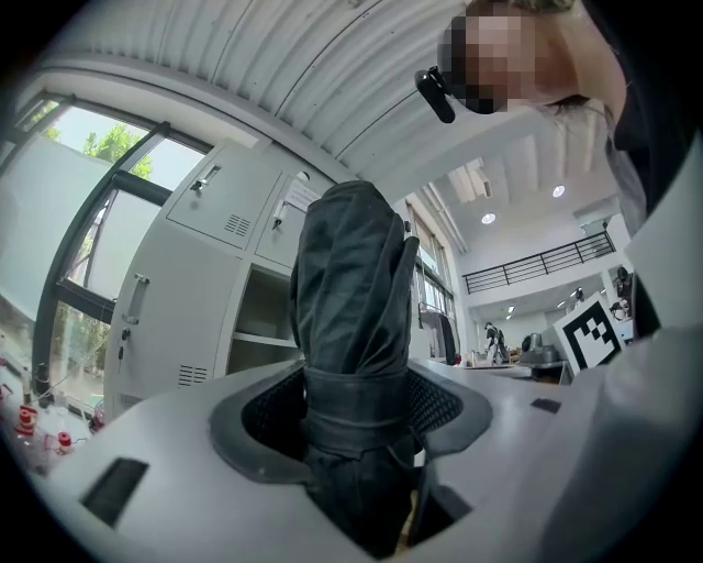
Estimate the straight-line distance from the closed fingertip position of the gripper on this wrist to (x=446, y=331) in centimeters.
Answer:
232.2

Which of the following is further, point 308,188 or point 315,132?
point 315,132

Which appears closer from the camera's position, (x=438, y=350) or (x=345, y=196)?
(x=345, y=196)

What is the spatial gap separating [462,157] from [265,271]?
1.798m

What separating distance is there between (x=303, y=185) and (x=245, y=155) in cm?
27.8

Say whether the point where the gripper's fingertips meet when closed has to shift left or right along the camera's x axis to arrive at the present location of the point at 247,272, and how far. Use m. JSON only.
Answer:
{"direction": "left", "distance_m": 0.316}

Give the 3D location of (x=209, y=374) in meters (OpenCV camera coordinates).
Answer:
(-0.351, 0.230, 0.302)

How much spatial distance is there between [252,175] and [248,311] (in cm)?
61.8

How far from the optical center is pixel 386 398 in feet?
0.241

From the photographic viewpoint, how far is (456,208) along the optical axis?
4.168m

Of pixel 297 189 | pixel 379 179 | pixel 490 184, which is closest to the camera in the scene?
pixel 297 189

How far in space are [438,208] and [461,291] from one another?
8.375 feet

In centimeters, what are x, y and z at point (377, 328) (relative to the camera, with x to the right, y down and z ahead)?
(1.2, 2.2, 7.6)

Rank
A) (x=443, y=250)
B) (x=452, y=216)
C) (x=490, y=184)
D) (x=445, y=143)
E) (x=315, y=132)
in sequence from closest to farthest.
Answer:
(x=445, y=143)
(x=315, y=132)
(x=490, y=184)
(x=452, y=216)
(x=443, y=250)

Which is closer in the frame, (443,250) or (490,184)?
(490,184)

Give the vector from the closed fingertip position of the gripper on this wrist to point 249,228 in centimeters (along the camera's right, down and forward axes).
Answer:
(-33.8, -22.6, 36.6)

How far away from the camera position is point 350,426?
68 millimetres

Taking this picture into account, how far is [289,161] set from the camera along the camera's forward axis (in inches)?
47.68

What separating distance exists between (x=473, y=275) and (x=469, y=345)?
7.387 feet

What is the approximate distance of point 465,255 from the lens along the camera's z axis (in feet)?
16.424

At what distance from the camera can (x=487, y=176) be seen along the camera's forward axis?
303.9 centimetres

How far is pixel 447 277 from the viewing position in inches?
182.46

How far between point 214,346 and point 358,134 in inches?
72.47

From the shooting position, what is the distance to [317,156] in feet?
4.311

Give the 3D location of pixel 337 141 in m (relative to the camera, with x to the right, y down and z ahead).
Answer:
(-0.134, -1.360, 1.327)

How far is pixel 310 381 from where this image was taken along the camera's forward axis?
0.079 metres

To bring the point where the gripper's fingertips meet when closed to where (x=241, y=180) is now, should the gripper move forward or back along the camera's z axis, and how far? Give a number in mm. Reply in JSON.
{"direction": "forward", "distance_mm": 366}
